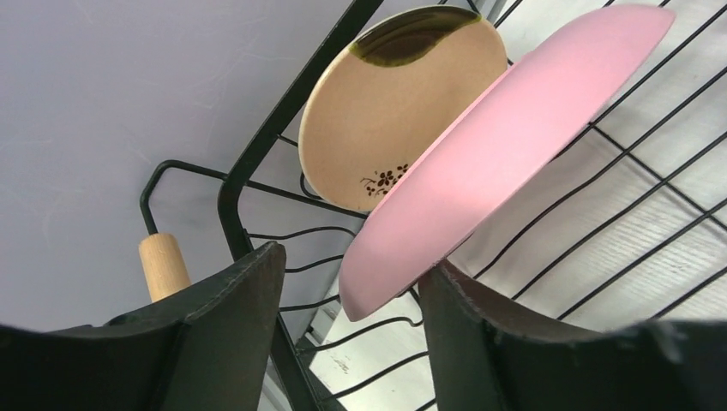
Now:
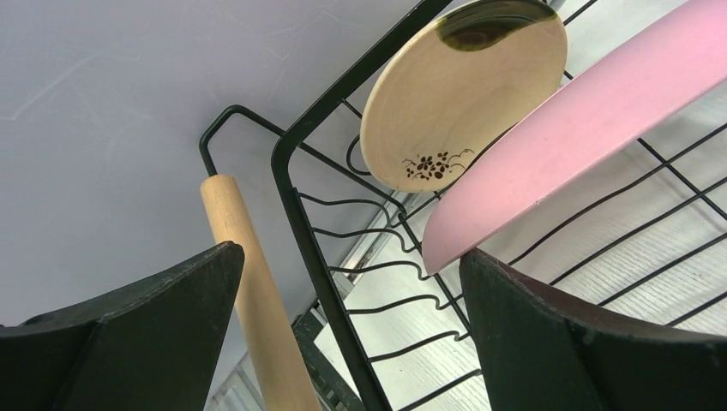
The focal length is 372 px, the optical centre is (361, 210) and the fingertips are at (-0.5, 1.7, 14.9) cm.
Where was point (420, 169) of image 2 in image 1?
[381, 185]
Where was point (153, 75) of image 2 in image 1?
[73, 151]
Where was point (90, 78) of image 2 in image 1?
[5, 167]
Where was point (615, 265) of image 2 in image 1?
[590, 264]
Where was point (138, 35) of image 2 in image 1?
[46, 118]
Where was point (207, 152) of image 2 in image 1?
[148, 210]
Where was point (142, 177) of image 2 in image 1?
[87, 245]
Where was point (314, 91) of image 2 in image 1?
[252, 128]
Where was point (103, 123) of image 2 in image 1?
[31, 205]
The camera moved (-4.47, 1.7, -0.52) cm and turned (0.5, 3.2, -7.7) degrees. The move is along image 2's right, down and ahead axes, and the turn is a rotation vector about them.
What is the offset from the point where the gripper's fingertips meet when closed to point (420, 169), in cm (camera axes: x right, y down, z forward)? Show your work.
Match in image 1: (381, 185)
Lens distortion: small
With the camera's turn undone = (381, 185) rotated by (-0.5, -3.2, 7.7) degrees = (363, 190)
Disparity in x = 363 − 420 = -57 px
Pixels from centre = 363 − 361 = 2 px
Depth = (focal length × move right − pixels from centre × move ahead) / disparity = (372 × (-4.47) − 2 × (-0.52)) / (-57) = (-1662.84 − (-1.04)) / (-57) = -1661.8 / (-57) = 29.2 cm
Right of the camera = (x − centre x) × depth / focal length = (420 − 361) × 29.2 / 372 = 4.6 cm
Down from the camera = (y − centre y) × depth / focal length = (169 − 210) × 29.2 / 372 = -3.2 cm
From the fingertips = (right, down, depth) − fingertips = (4.6, -3.2, 29.2) − (-0.5, 1.7, 14.9) = (5.1, -4.9, 14.3) cm
Is that point where the fingertips would close? no
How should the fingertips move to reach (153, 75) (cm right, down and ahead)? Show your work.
Match in image 1: (73, 151)
Lens distortion: small
With the camera's turn undone = (73, 151) rotated by (-0.5, -3.2, 7.7) degrees = (50, 111)
Disparity in x = 50 − 153 = -103 px
Pixels from centre = 50 − 361 = -311 px
Depth = (focal length × move right − pixels from centre × move ahead) / disparity = (372 × (-4.47) − (-311) × (-0.52)) / (-103) = (-1662.84 − 161.72) / (-103) = -1824.56 / (-103) = 17.7 cm
Right of the camera = (x − centre x) × depth / focal length = (153 − 361) × 17.7 / 372 = -9.9 cm
Down from the camera = (y − centre y) × depth / focal length = (75 − 210) × 17.7 / 372 = -6.4 cm
From the fingertips = (right, down, depth) − fingertips = (-9.9, -6.4, 17.7) − (-0.5, 1.7, 14.9) = (-9.4, -8.1, 2.8) cm
Is that point where the fingertips would close? no
